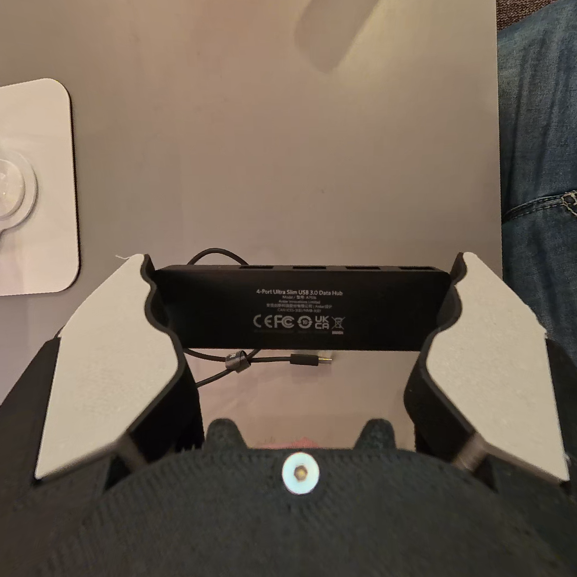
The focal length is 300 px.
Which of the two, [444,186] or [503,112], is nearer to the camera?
[444,186]

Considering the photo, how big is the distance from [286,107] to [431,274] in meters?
0.24

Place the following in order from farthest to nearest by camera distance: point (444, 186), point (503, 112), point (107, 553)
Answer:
1. point (503, 112)
2. point (444, 186)
3. point (107, 553)

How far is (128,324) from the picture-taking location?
0.09 meters

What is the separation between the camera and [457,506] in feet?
0.15

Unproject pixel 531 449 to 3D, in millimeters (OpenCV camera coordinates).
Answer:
(46, 30, 56)

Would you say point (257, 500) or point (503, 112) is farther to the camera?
point (503, 112)

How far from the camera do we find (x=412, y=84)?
0.790 feet

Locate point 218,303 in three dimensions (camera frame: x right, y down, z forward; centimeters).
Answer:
(-2.6, 0.5, 11.2)

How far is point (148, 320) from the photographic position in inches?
3.42

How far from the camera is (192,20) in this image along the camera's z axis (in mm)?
278

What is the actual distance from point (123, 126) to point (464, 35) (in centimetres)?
33.0

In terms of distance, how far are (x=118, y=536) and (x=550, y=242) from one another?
331 mm

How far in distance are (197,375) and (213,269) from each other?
0.728ft

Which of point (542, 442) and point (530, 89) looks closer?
point (542, 442)

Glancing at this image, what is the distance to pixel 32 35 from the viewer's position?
1.038 feet

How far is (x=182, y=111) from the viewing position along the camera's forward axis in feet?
0.94

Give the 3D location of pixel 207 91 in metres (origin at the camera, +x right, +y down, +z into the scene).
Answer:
(-0.079, -0.194, 0.280)

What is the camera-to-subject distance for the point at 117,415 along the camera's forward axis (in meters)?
0.07

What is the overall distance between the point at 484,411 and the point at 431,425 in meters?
0.01

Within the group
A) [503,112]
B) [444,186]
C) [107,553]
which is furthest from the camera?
[503,112]

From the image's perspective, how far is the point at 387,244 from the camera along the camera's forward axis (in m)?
0.26
